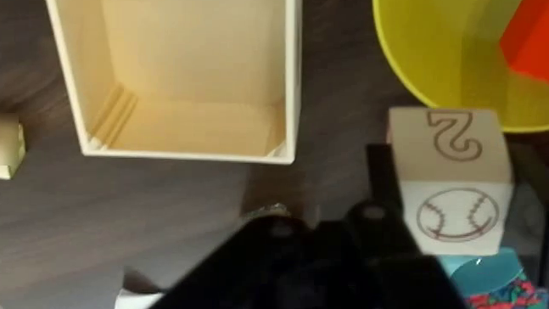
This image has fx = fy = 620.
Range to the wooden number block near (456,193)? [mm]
About 148 millimeters.
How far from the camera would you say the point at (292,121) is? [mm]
About 371 millimeters.
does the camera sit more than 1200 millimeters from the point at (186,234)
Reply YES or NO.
NO.
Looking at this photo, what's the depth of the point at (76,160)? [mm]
About 490 millimeters.
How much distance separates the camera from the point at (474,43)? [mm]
About 380 millimeters.
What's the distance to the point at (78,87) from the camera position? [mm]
About 375 millimeters.
